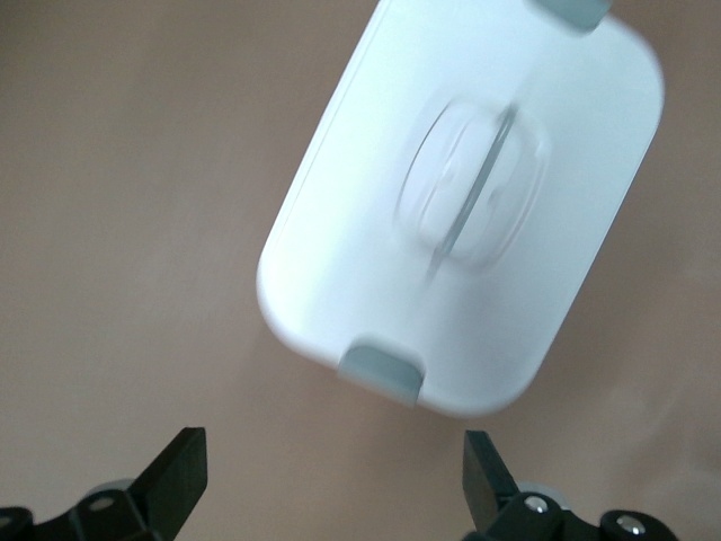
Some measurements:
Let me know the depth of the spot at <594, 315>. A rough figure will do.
roughly 51 centimetres
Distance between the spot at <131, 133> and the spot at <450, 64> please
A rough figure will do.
roughly 31 centimetres
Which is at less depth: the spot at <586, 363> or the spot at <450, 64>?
the spot at <450, 64>
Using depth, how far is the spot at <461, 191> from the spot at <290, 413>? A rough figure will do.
roughly 31 centimetres
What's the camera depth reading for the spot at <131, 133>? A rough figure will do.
roughly 43 centimetres
